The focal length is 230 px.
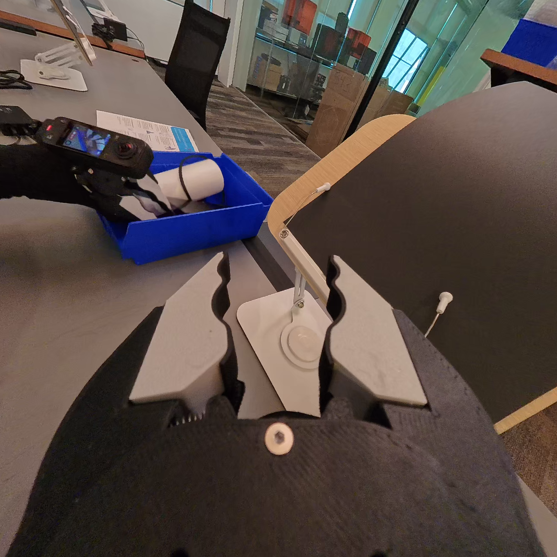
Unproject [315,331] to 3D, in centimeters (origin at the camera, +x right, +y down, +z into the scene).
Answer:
(6.8, 9.6, 42.6)

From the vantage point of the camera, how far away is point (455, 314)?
8.57 inches

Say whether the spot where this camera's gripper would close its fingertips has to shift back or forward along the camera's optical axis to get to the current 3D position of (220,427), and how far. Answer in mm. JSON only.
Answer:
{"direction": "back", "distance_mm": 101}

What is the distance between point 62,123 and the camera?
268mm

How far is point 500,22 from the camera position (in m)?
3.195

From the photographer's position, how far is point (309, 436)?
50mm

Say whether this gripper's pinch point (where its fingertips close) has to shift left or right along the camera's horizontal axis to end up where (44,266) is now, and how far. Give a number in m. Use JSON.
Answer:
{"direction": "left", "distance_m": 0.357}

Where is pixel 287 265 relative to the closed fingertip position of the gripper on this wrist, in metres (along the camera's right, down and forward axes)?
(0.020, -0.015, 0.380)

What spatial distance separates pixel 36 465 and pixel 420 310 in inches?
15.75

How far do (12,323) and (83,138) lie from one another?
245 mm

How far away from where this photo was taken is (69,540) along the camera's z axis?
3.7 centimetres

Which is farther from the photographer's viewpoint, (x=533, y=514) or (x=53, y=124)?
(x=533, y=514)

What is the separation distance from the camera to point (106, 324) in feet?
1.076

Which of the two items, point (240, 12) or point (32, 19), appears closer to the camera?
point (32, 19)

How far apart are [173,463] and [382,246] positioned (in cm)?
26.6

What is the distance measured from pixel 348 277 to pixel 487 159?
286 mm

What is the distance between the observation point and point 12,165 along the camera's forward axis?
0.282m

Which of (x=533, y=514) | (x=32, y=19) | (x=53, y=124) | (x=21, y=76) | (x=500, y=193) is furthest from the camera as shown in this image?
(x=32, y=19)

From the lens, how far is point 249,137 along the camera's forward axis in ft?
9.695

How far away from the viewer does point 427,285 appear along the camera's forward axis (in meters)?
0.234

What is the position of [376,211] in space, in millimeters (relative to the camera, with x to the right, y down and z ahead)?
(117, -80, 279)

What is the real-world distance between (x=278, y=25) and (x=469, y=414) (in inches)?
225.10

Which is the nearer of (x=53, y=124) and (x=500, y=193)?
(x=500, y=193)

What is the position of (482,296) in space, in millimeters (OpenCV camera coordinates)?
(188, 17, 215)

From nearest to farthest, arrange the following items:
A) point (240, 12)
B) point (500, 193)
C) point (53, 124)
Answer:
point (500, 193) → point (53, 124) → point (240, 12)

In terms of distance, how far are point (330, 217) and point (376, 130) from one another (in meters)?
0.140

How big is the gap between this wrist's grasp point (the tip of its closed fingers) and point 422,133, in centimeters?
28.4
